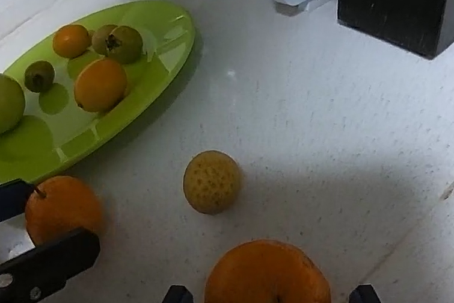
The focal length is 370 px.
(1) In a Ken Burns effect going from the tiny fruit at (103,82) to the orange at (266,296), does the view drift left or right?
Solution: right
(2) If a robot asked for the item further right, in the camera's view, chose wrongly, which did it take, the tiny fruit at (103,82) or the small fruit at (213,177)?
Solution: the tiny fruit
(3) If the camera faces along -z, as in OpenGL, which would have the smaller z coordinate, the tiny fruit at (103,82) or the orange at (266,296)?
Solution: the tiny fruit
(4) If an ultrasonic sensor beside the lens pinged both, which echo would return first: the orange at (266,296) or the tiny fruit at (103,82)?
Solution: the orange
